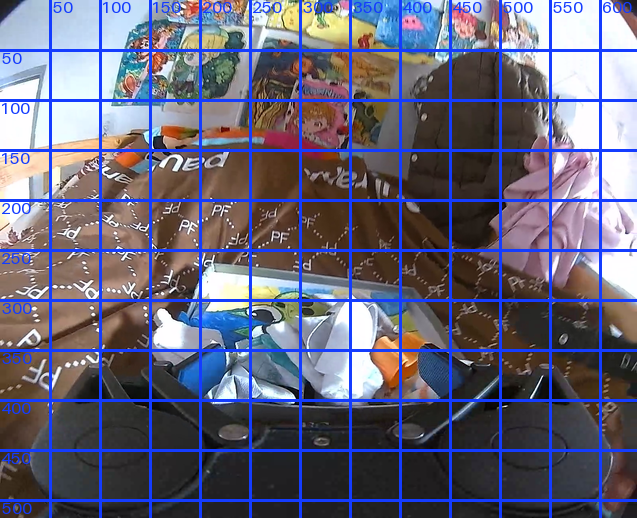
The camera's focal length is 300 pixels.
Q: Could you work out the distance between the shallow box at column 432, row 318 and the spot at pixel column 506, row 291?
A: Approx. 16 centimetres.
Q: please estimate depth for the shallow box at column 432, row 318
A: Approx. 45 centimetres.
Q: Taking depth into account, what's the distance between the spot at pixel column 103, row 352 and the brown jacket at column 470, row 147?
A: Approx. 89 centimetres.
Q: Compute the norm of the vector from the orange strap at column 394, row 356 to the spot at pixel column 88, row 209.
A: Approx. 54 centimetres.
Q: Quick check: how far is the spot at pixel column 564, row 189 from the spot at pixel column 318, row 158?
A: Approx. 58 centimetres.
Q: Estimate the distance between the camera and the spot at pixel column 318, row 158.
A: Approx. 69 centimetres.
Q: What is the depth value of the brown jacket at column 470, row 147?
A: Approx. 70 centimetres.
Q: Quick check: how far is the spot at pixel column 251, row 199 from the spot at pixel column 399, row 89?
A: Approx. 83 centimetres.
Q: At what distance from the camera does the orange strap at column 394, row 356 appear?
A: Approx. 30 centimetres.
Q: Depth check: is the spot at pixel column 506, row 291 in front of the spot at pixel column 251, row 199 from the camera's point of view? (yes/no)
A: Yes.
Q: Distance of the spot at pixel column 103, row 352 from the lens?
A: Approx. 23 centimetres.
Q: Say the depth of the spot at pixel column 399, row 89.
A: Approx. 97 centimetres.
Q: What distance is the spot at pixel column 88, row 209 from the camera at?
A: Approx. 40 centimetres.
